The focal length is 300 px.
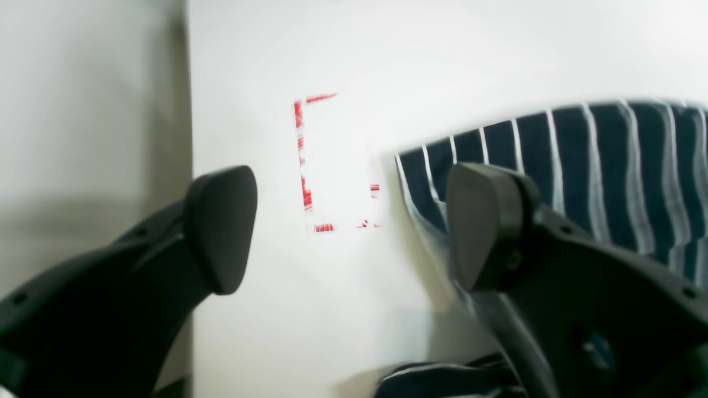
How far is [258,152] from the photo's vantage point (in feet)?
1.20

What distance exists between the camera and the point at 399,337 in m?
0.29

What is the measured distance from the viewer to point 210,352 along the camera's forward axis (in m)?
0.34

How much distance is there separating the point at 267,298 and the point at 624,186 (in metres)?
0.36

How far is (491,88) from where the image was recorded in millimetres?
300

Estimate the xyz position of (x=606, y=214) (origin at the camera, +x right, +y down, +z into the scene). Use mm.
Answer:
(211, 11, 255)

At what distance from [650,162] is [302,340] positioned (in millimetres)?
359

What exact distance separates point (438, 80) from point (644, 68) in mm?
179

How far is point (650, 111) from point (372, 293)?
0.29 m

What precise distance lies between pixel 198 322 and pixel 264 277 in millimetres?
99

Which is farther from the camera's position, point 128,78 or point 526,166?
point 128,78

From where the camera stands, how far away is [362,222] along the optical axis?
1.040 ft

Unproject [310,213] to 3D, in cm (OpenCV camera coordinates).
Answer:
(-5.5, 1.2, 33.4)

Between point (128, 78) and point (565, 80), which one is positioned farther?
point (128, 78)

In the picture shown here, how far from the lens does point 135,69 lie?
465 mm

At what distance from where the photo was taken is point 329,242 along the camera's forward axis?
32.4 centimetres

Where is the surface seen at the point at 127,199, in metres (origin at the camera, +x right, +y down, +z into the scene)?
(-0.333, -0.003, 0.427)

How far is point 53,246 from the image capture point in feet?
1.18

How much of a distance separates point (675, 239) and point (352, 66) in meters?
0.34

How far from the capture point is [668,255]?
0.24m
